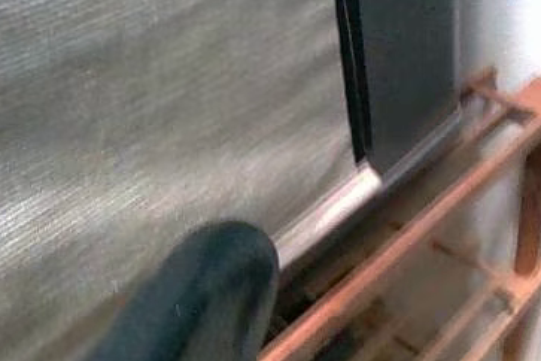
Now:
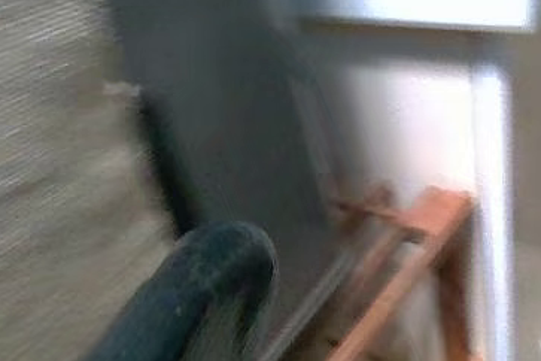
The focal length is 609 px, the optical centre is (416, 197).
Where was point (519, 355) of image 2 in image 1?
out of view
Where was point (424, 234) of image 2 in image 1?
[528, 114]
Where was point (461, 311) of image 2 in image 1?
out of view
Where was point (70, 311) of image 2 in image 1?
[256, 58]
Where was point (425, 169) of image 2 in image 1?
[536, 57]
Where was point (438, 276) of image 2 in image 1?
[524, 169]
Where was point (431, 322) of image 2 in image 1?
[507, 220]
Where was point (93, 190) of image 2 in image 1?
out of view
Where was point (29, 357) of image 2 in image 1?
[220, 88]
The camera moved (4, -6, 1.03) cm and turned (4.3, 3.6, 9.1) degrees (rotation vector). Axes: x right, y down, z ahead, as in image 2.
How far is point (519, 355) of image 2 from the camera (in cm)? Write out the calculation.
Same point in image 1: out of view, so can't triangulate
Depth ≈ 55.7 cm
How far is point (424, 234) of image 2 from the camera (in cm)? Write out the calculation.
Same point in image 1: (528, 114)
Lens distortion: small
With the camera's turn undone = (528, 114) rotated by (-4.3, -3.6, -9.1) degrees = (478, 147)
Disparity in y = 147 − 234 = -87 px
Pixels from centre = 147 − 197 = -50 px
Depth = (focal length × move down − pixels from centre × move ahead) ÷ disparity = (609 × (-6) − (-50) × 1.03) ÷ (-87) = (-3654 − (-51.5)) ÷ (-87) = -3602.5 ÷ (-87) = 41.4 cm
